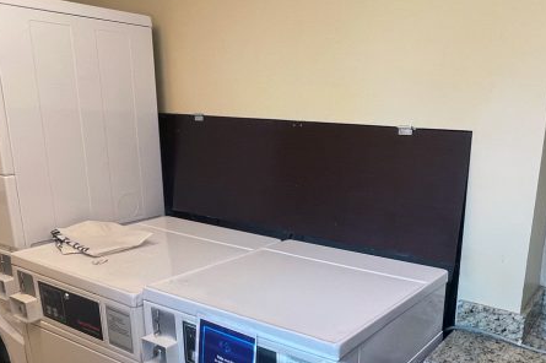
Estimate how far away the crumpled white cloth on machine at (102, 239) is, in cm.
184.1
